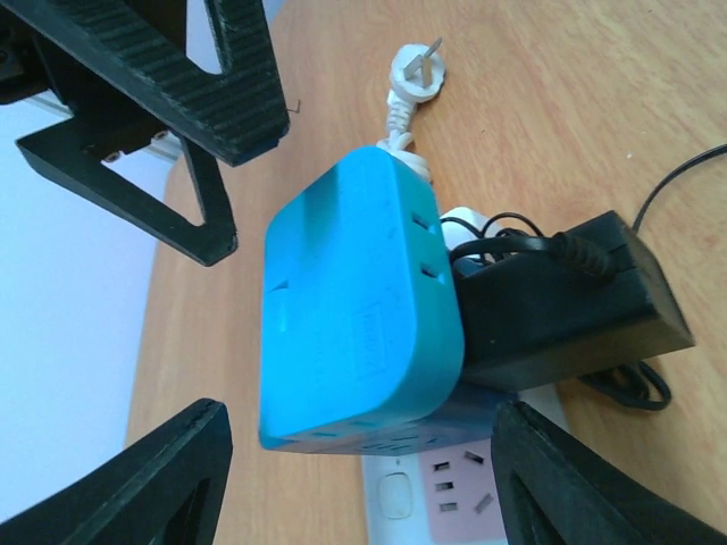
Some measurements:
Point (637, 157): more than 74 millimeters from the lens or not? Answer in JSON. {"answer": true}
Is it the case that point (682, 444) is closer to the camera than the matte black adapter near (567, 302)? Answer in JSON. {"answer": false}
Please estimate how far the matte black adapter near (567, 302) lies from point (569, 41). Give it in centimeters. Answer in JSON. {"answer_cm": 15.8}
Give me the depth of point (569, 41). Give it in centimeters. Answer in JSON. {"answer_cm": 20.1}
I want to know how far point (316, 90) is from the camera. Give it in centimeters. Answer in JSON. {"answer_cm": 39.3}
